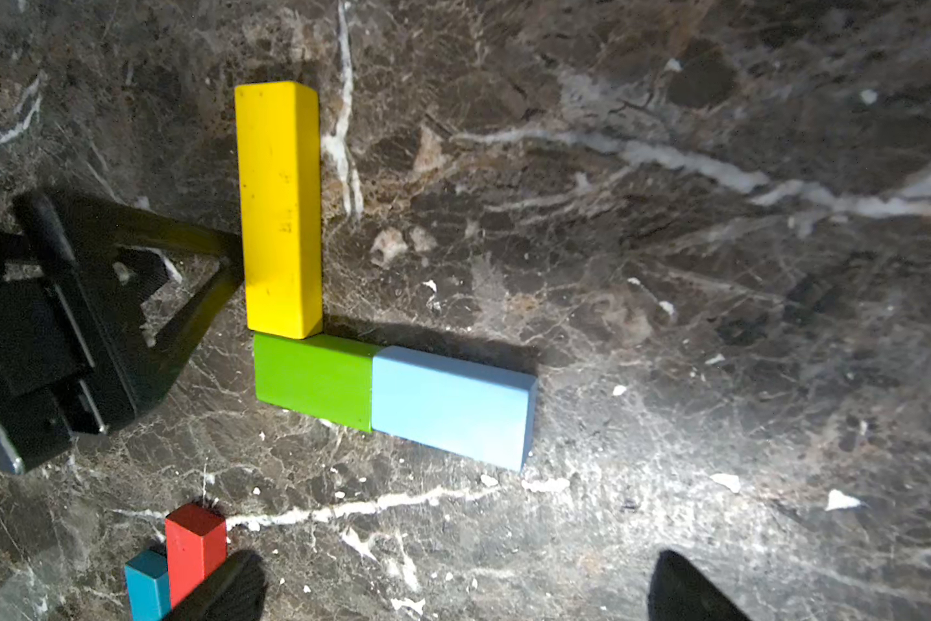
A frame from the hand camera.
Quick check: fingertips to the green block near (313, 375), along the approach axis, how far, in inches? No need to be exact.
3
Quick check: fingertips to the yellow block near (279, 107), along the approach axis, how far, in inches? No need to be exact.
4
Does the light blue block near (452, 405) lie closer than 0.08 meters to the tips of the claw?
yes
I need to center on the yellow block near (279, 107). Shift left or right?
left
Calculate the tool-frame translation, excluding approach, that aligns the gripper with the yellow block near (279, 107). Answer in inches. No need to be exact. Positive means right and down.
[-3, -3]
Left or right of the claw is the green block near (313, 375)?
left
